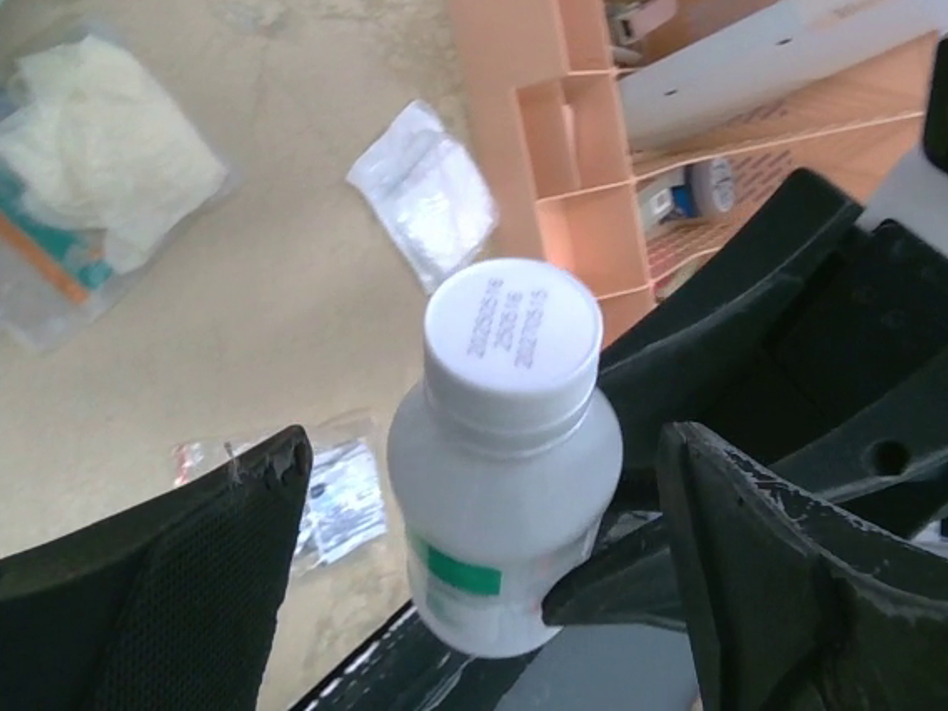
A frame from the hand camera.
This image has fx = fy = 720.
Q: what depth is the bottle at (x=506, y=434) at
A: 116 millimetres.
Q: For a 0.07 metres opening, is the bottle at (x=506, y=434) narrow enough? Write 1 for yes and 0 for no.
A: 1
